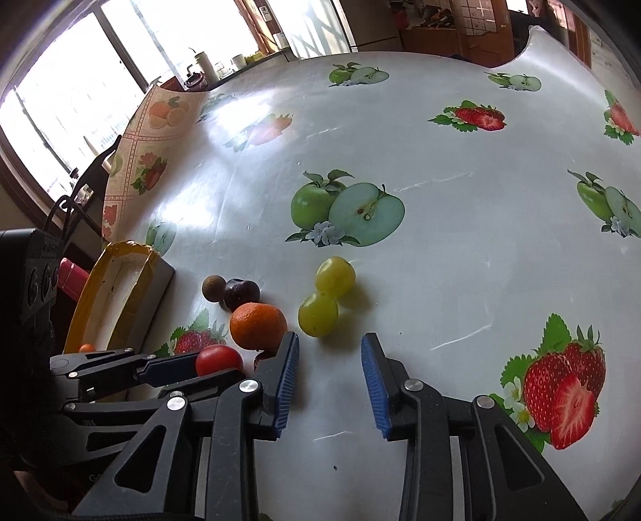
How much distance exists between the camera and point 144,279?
0.656ft

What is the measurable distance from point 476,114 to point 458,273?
0.21m

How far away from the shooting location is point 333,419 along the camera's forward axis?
118mm

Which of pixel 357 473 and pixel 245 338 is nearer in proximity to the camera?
pixel 357 473

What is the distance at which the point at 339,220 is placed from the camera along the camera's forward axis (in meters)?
0.19

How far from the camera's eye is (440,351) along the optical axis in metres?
0.12

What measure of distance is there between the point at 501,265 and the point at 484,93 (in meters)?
0.27

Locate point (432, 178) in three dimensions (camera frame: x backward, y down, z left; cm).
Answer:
(-17.6, -7.9, -8.5)

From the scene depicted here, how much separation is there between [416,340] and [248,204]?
7.44 inches

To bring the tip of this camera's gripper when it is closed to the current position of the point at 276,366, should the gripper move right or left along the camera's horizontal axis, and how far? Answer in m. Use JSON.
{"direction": "left", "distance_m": 0.021}

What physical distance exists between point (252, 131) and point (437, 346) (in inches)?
12.48

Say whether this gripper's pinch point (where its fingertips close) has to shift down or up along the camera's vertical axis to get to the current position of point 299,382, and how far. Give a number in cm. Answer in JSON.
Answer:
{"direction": "down", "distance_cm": 2.7}

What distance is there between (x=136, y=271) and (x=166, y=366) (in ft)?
0.75

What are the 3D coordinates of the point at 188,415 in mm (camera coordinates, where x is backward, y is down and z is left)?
(-63, 46, 46)

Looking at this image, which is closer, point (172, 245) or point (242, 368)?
point (242, 368)

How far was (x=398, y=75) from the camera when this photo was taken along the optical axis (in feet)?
0.86

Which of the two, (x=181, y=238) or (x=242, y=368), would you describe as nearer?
(x=242, y=368)

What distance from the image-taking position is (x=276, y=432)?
0.07 m

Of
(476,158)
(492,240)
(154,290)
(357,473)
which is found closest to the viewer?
(357,473)

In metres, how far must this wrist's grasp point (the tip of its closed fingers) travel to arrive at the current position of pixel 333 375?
0.02

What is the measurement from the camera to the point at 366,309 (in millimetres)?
148

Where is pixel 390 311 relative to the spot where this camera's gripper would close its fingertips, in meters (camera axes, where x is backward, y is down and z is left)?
(-0.012, -0.016, -0.036)

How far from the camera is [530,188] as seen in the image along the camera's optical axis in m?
0.14

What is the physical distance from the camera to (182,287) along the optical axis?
22.0 cm

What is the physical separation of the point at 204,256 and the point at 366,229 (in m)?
0.16

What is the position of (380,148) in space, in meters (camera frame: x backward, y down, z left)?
(-0.207, -0.121, -0.050)

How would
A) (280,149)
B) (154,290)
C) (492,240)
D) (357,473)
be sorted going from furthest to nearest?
(280,149) > (154,290) > (492,240) > (357,473)
